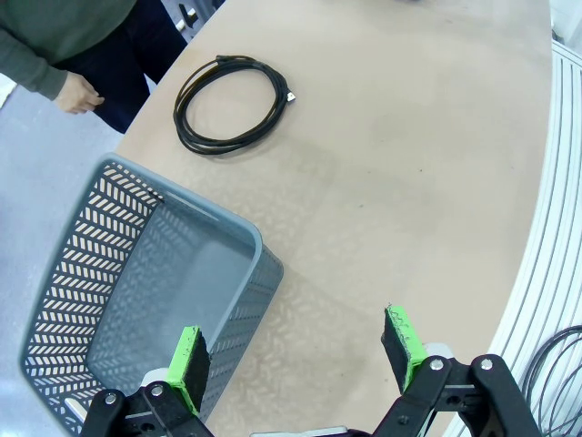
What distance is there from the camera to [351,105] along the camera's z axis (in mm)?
410

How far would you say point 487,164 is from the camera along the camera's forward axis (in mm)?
353

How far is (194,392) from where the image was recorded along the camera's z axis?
99 millimetres

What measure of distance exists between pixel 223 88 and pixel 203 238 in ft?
0.756

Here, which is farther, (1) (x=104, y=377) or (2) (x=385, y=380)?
(1) (x=104, y=377)

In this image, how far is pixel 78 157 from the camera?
1.485m

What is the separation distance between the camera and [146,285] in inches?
15.99

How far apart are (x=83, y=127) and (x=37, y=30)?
1.279m

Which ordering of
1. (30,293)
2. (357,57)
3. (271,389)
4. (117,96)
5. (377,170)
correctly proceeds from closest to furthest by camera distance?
(271,389)
(377,170)
(357,57)
(117,96)
(30,293)

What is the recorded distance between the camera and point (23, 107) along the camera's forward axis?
1.787 metres

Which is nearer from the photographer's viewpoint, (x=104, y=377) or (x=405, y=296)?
(x=405, y=296)

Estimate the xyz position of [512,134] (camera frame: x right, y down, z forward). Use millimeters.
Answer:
(291, -117, 353)

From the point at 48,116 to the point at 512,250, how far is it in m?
2.384

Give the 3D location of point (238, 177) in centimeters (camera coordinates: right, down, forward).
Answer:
(-6.7, -5.8, 41.8)

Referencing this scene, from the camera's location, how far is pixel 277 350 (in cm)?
35.4

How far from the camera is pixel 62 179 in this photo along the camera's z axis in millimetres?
1474

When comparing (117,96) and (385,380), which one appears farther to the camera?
(117,96)

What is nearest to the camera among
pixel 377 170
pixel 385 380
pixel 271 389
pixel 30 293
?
pixel 385 380

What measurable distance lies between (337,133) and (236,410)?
0.361 m

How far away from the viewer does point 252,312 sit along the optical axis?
31.7cm

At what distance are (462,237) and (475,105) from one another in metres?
0.184

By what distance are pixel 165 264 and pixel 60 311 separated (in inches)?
6.13

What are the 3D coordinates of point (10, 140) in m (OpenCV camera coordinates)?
(-2.050, -0.605, 1.723)
